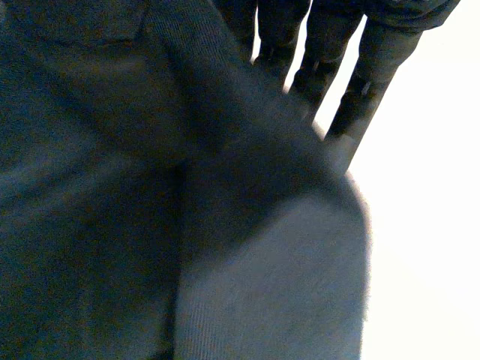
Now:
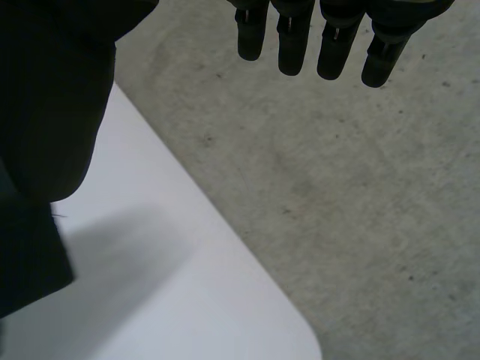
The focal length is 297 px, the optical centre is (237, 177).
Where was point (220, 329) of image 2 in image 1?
out of view
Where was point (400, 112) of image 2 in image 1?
out of view
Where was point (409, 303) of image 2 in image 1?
out of view
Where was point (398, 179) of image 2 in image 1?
out of view
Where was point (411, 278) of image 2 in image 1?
out of view
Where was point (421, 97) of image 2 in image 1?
out of view
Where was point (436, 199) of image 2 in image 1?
out of view
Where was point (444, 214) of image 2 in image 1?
out of view
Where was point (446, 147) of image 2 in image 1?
out of view
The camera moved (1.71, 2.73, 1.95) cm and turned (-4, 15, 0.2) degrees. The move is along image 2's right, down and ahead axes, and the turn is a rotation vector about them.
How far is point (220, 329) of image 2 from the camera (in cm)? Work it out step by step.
Match in image 1: out of view, so can't triangulate
Depth ≈ 34.3 cm
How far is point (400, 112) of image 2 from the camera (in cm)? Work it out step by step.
Match in image 1: out of view, so can't triangulate
Depth ≈ 49.5 cm
